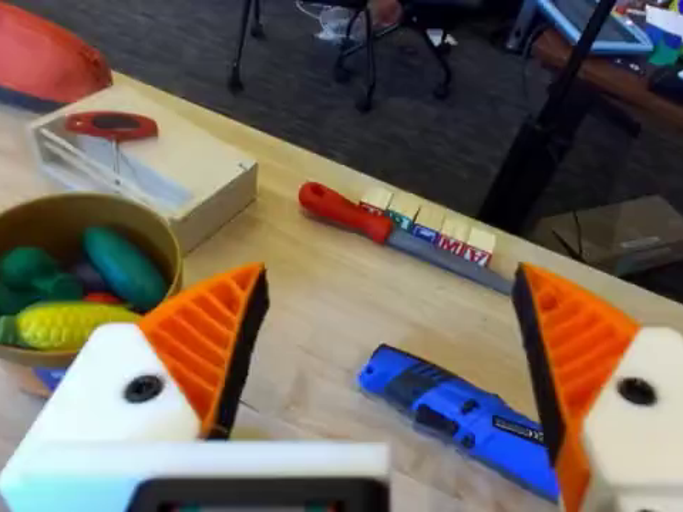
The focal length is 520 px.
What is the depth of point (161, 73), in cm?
215.4
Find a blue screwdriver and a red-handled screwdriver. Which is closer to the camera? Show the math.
Blue screwdriver: pixel (466, 414), depth ≈ 40.8 cm
Red-handled screwdriver: pixel (346, 212), depth ≈ 54.5 cm
Depths: 40.8 < 54.5
Closer to the camera: blue screwdriver
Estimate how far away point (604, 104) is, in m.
2.776
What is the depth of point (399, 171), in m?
2.084
